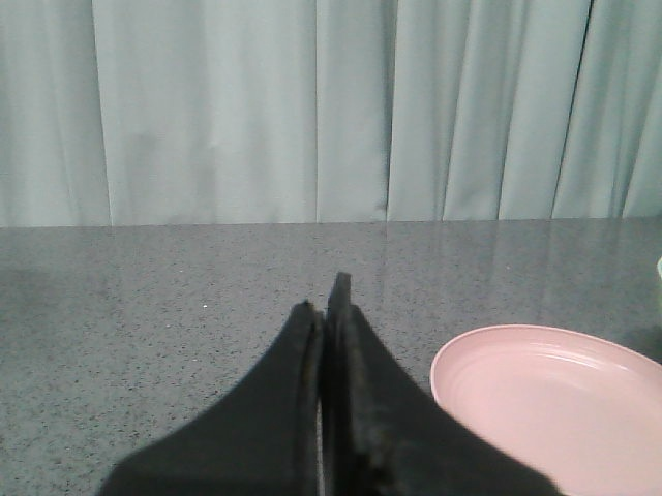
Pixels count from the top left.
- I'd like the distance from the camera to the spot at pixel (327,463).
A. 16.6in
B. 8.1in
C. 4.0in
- C
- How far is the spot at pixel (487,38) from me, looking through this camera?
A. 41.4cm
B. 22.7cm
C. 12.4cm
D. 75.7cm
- D
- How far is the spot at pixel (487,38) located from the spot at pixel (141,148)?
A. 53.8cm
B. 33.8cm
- A
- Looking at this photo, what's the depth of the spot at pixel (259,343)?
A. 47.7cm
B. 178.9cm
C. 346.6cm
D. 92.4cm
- A
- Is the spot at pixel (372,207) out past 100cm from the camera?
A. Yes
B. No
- B
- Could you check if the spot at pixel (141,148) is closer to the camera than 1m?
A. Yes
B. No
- A
